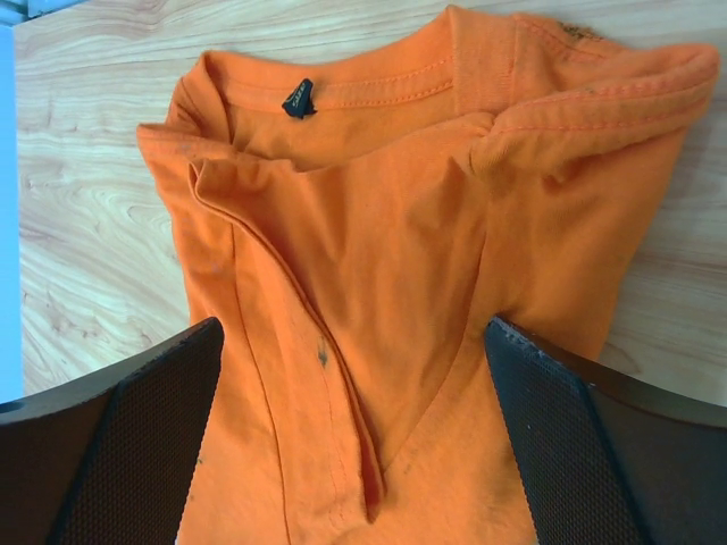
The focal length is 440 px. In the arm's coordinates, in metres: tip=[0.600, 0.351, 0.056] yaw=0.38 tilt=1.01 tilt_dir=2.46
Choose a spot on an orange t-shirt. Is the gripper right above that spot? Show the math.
Orange t-shirt: at (478, 169)
Spot straight below the gripper: (387, 323)
Error right in the picture ≈ 0.037 m
Error up in the picture ≈ 0.052 m
Picture right, in the arm's axes = (cos(yaw), sin(yaw)) = (cos(0.38), sin(0.38)) = (0.929, 0.371)
Picture up, in the arm's axes = (-sin(yaw), cos(yaw)) = (-0.371, 0.929)
Move = error right * picture right + error up * picture up = 0.037 * (0.929, 0.371) + 0.052 * (-0.371, 0.929) = (0.015, 0.062) m
New position = tip + move = (0.600, 0.351) + (0.015, 0.062) = (0.615, 0.413) m
Length of the move = sqrt(0.015^2 + 0.062^2) = 0.064 m
Lined up (within 0.02 m)? 0.064 >= 0.02, so no
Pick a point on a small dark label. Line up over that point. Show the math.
Small dark label: at (299, 105)
Spot straight below the gripper: (387, 323)
Error right in the picture ≈ -0.045 m
Error up in the picture ≈ 0.090 m
Picture right, in the arm's axes = (cos(yaw), sin(yaw)) = (cos(0.38), sin(0.38)) = (0.929, 0.371)
Picture up, in the arm's axes = (-sin(yaw), cos(yaw)) = (-0.371, 0.929)
Move = error right * picture right + error up * picture up = -0.045 * (0.929, 0.371) + 0.090 * (-0.371, 0.929) = (-0.075, 0.067) m
New position = tip + move = (0.600, 0.351) + (-0.075, 0.067) = (0.525, 0.418) m
Length of the move = sqrt((-0.075)^2 + 0.067^2) = 0.101 m
Lined up before the move (within 0.02 m)? 0.101 >= 0.02, so no
